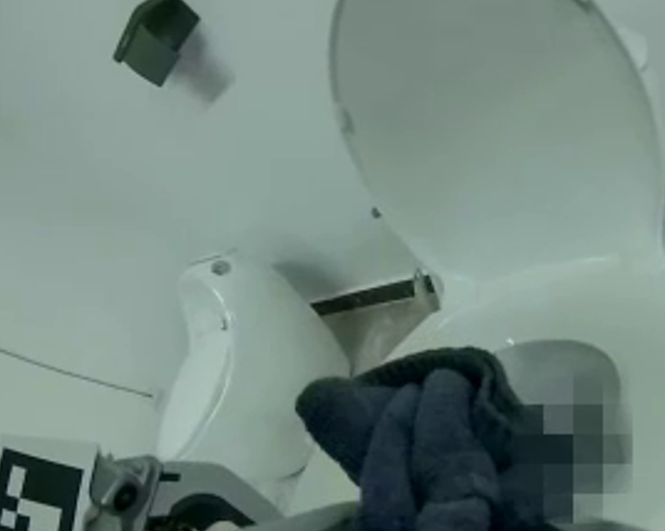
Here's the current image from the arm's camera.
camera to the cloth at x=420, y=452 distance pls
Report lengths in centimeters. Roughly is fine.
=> Roughly 9 cm.
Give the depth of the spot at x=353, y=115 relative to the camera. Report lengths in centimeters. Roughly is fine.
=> Roughly 45 cm.
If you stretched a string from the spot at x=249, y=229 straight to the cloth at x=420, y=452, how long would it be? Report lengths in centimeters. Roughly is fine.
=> Roughly 133 cm.
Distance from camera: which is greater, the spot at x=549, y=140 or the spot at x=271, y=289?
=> The spot at x=271, y=289.
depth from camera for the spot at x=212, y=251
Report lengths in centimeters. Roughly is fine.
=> Roughly 160 cm.
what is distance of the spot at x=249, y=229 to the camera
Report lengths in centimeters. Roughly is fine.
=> Roughly 136 cm.
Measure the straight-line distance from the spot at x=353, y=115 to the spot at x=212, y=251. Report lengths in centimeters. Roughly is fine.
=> Roughly 127 cm.
